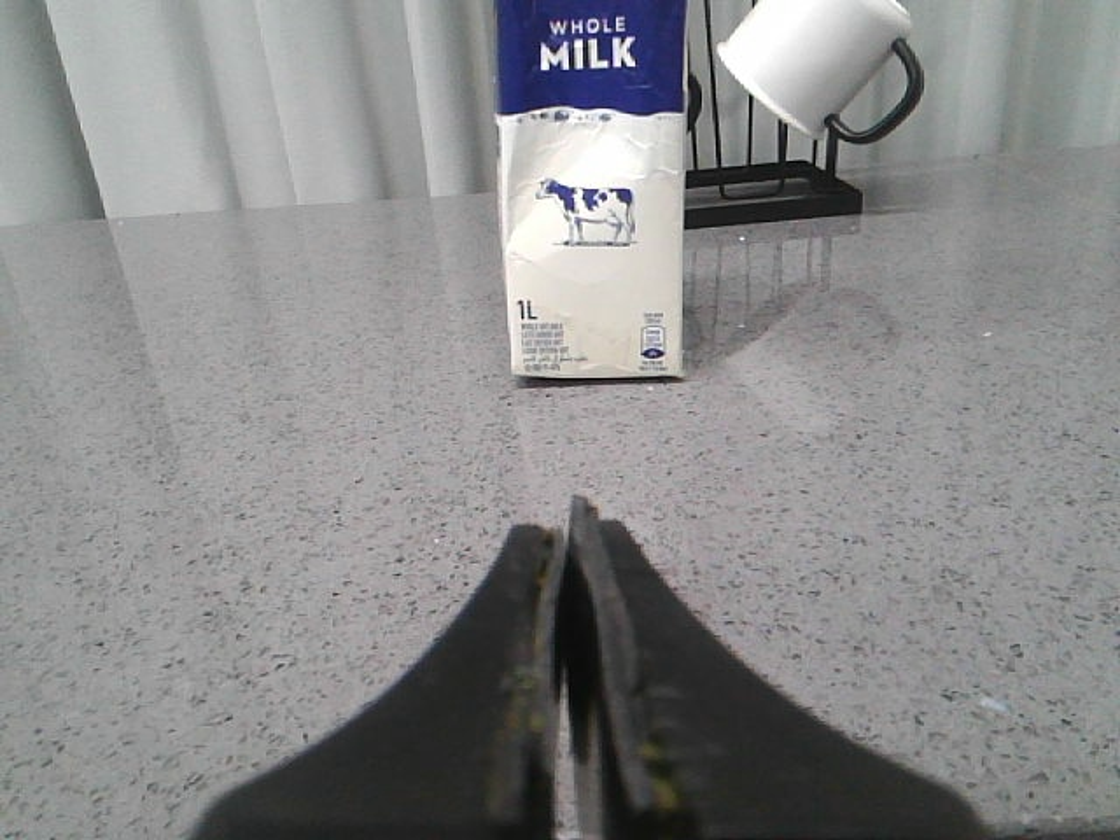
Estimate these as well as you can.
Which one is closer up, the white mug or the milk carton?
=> The milk carton
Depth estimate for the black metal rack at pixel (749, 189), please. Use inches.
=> 26.3 inches
